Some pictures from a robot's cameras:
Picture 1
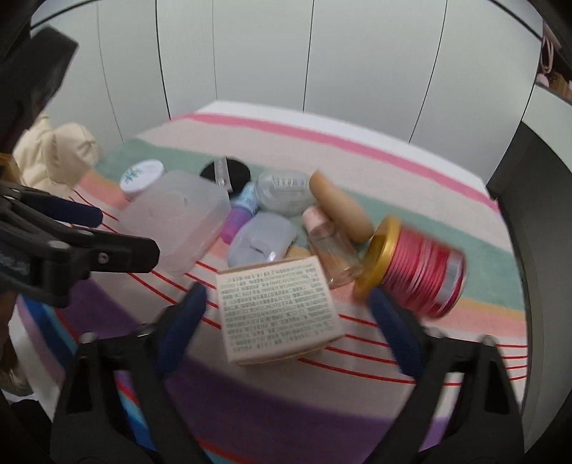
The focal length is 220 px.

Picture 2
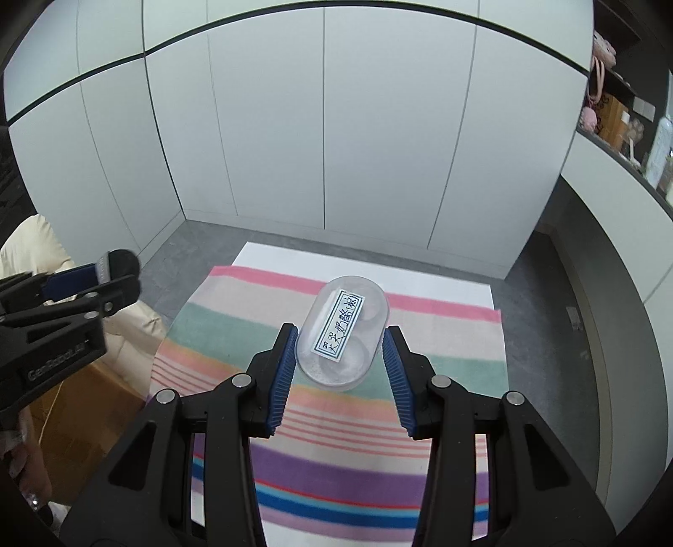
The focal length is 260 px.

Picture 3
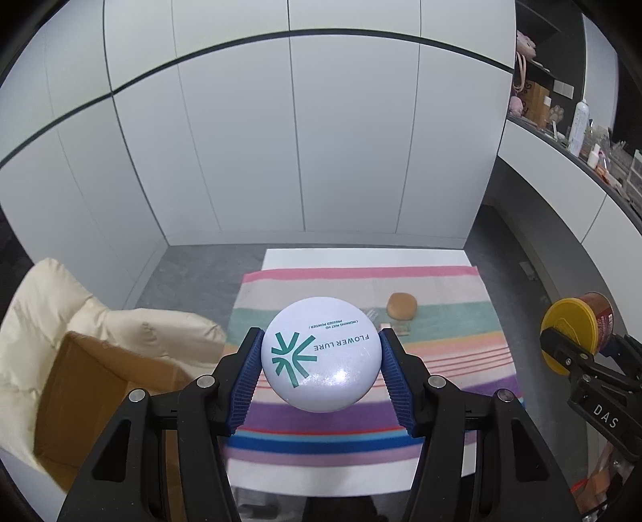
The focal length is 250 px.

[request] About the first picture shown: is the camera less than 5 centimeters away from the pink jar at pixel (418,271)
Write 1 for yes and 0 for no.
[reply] 0
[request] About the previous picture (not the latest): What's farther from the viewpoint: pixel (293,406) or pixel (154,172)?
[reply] That's pixel (154,172).
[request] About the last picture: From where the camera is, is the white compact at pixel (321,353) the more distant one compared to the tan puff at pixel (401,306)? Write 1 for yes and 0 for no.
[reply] 0
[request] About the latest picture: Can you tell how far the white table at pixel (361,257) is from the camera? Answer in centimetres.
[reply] Close to 60.0 centimeters.
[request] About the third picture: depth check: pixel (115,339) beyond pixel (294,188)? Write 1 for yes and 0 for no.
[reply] 0
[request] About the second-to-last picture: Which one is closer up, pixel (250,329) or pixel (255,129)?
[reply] Pixel (250,329) is nearer.
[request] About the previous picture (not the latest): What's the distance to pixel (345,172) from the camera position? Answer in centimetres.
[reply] 93.9 centimeters from the camera.
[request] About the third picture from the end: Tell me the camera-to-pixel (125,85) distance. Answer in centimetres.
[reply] About 72.8 centimeters from the camera.
